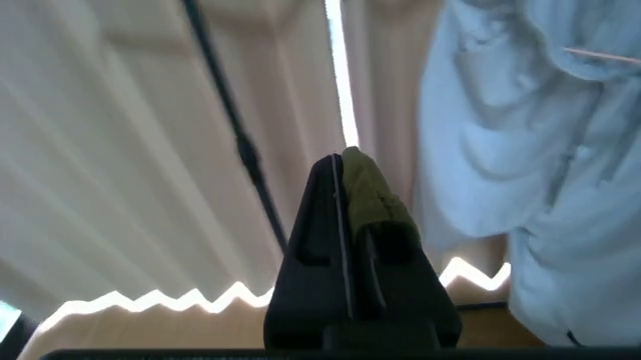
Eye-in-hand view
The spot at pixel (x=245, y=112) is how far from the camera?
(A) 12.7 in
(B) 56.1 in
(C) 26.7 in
(C)
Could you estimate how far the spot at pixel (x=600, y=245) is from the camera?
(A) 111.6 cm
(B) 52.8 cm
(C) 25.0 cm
(B)
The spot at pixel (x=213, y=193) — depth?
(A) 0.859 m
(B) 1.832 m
(A)
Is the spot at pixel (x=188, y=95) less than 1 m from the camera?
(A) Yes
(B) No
(A)
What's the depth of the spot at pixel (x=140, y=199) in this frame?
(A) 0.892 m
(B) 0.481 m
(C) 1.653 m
(A)
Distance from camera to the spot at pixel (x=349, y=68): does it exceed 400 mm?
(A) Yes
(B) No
(A)
